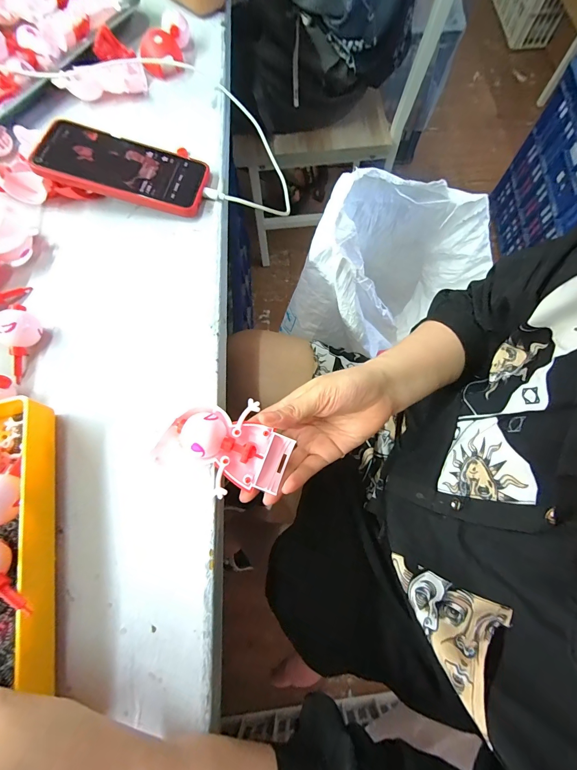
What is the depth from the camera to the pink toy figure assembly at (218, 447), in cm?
25.2
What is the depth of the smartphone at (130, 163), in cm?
33.3
